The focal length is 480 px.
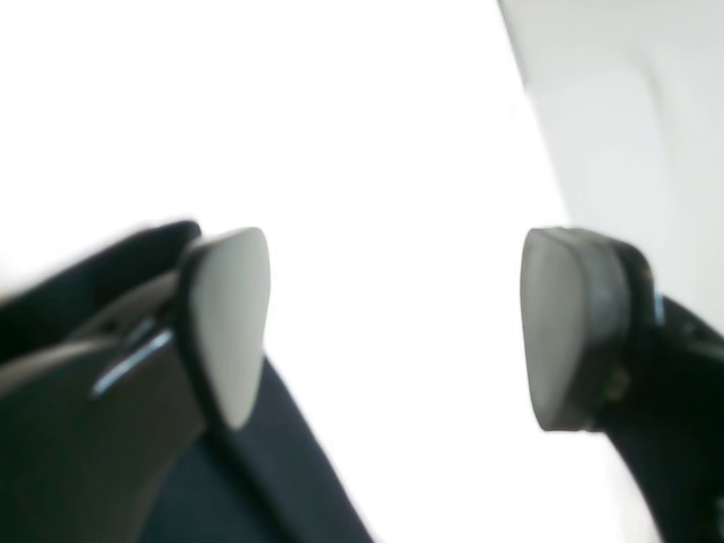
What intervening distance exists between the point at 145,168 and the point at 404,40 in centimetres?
21.9

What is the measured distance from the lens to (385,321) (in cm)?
27.1

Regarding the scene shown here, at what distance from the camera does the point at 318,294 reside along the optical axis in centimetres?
23.9

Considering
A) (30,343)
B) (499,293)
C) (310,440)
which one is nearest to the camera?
(30,343)

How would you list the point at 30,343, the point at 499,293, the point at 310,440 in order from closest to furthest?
the point at 30,343
the point at 310,440
the point at 499,293

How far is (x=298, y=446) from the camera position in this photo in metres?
0.215

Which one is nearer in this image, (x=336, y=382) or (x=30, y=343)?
(x=30, y=343)

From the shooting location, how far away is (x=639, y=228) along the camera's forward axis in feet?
1.618

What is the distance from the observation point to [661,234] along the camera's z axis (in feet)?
1.584

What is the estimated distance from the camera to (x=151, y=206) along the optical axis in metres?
0.187

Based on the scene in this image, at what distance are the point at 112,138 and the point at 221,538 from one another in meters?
0.152

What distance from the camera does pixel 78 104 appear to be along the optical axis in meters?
0.175

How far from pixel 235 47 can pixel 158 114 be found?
5.5cm

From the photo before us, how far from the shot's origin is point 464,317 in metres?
0.330

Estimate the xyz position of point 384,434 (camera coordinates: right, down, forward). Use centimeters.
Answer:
(1.2, 8.8, 25.6)

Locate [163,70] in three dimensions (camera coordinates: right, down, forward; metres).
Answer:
(-0.078, -0.079, 0.200)

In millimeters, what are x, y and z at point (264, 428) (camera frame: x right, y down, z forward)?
(-40, 66, 204)

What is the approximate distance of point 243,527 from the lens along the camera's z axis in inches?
7.48

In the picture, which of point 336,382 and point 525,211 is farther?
point 525,211

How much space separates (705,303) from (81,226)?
0.560m

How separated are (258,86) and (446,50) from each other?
8.12 inches

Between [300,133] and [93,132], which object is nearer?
[93,132]

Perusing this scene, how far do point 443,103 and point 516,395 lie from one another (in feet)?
0.758
